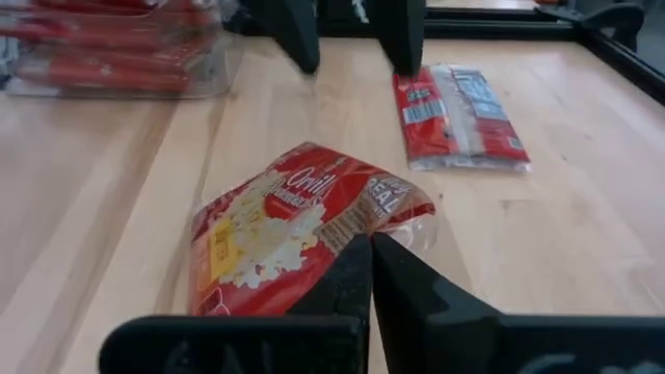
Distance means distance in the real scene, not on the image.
Input: How much is the distance from the spot at (451, 189) to the spot at (338, 80)?
Output: 19 cm.
Input: How far away does the spot at (338, 80) sit from the point where this was shot?
Output: 38 cm.
Input: Distance of the spot at (451, 189) from the lens?
Output: 27 cm.
Input: Which is farther out, the spot at (326, 255) or the spot at (185, 221)?
Output: The spot at (185, 221).
Input: What's the camera's distance to the spot at (622, 311)?
Output: 20 cm.
Input: closest to cam between the spot at (82, 75) and the spot at (322, 62)?
Output: The spot at (82, 75).
